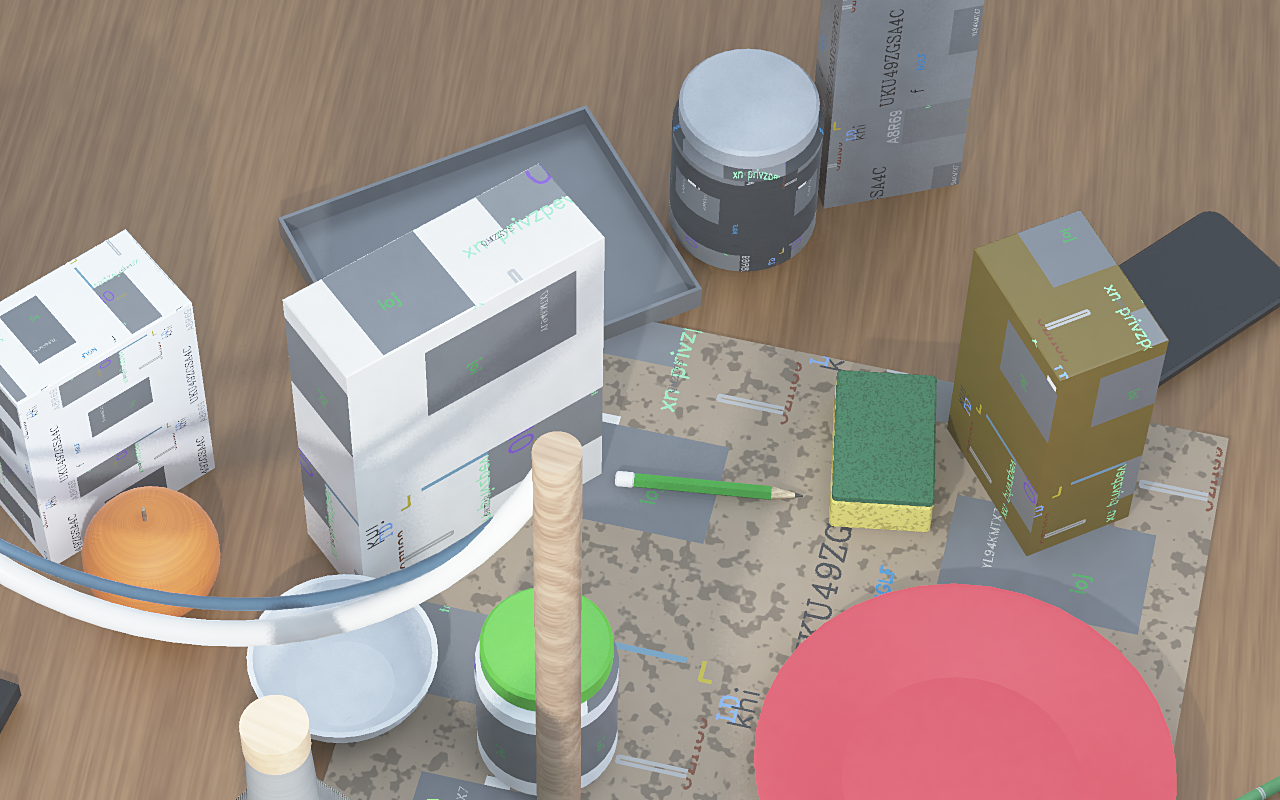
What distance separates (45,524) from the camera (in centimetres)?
191.4

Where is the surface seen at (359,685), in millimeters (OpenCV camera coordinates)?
(-149, 151, 1900)

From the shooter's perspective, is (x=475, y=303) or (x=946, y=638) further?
(x=946, y=638)

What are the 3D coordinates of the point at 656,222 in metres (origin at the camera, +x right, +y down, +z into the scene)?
(0.010, -0.103, 2.073)

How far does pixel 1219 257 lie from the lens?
2.071 m

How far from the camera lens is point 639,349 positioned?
203.7cm

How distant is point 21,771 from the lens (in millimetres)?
1875

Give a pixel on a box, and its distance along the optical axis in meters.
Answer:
[97, 392], 1.863 meters

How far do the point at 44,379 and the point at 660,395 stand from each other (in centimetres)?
36.6

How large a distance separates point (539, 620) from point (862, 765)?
14.21 inches

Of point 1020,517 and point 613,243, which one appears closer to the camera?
point 1020,517

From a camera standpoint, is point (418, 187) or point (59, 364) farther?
point (418, 187)

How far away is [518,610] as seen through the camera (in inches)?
71.54

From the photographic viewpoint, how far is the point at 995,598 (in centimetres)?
191.8

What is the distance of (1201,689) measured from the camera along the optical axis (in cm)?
191.5

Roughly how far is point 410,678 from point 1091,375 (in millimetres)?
392

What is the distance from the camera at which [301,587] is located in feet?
6.236

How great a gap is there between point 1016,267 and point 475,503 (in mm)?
316
